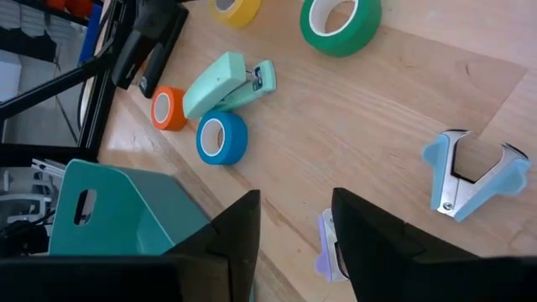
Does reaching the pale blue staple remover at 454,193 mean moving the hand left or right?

Relative to my fingers, the pale blue staple remover at 454,193 is on my right.

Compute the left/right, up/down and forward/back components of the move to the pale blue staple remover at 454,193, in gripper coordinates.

Measured from the fingertips in the gripper frame, the pale blue staple remover at 454,193 lies 10.2 centimeters right, 2.5 centimeters down and 5.1 centimeters forward.

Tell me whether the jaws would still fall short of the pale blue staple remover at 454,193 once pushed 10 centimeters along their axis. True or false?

False.

